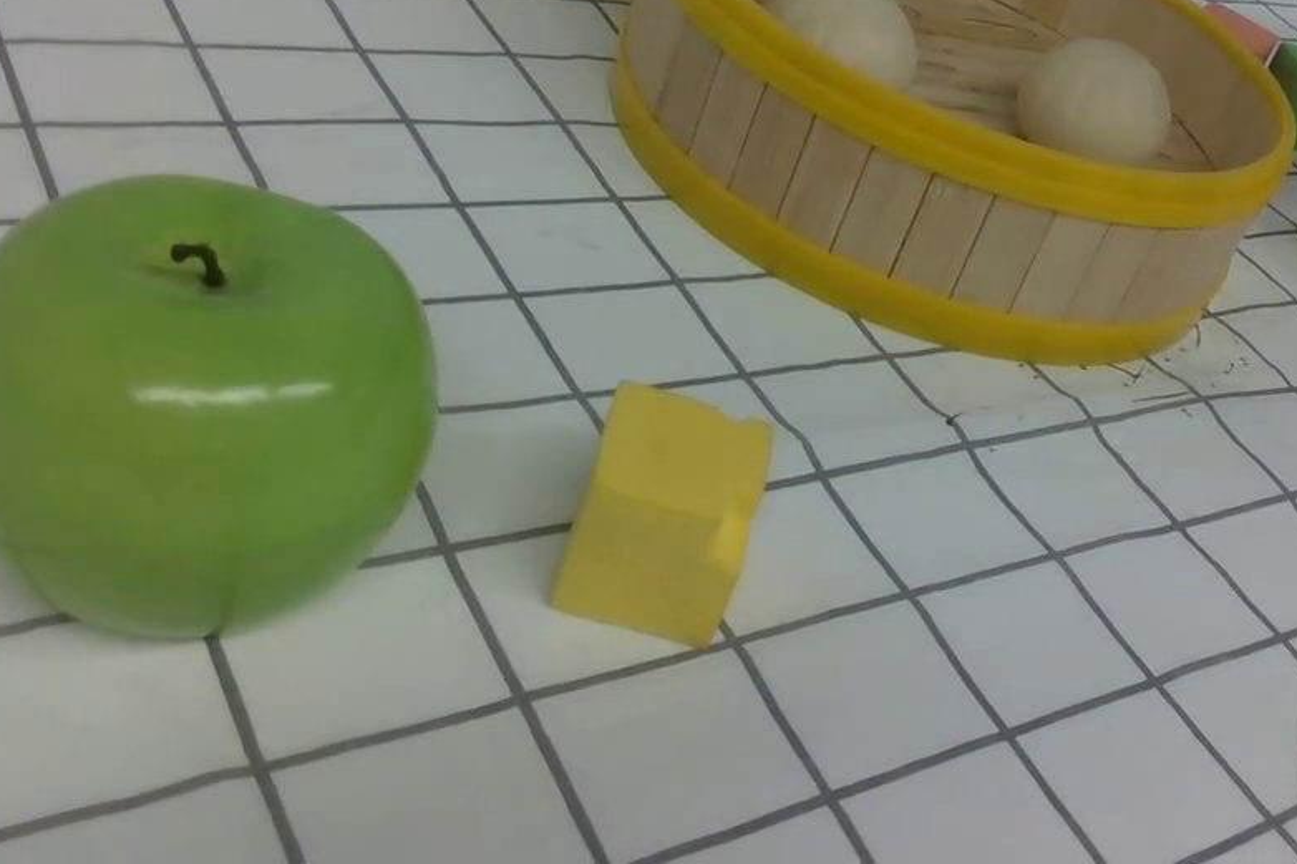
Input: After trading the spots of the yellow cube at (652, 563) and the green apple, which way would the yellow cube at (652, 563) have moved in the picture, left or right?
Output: left
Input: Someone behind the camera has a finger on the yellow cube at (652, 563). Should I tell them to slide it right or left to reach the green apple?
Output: left
